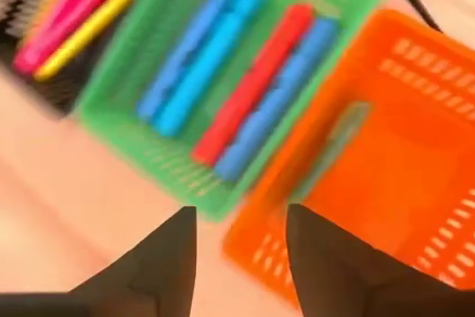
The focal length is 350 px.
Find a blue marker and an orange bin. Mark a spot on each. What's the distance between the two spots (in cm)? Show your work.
Blue marker: at (311, 50), depth: about 21.8 cm
Orange bin: at (438, 186), depth: about 21.4 cm
Difference across the image: about 11.4 cm
Depth difference = 21.8 - 21.4 = 0.4 cm
Total distance = sqrt(difference across the image^2 + depth difference^2) = sqrt(11.4^2 + 0.4^2) = 11.4 cm
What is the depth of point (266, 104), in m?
0.23
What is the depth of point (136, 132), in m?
0.23
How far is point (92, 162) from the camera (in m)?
0.28
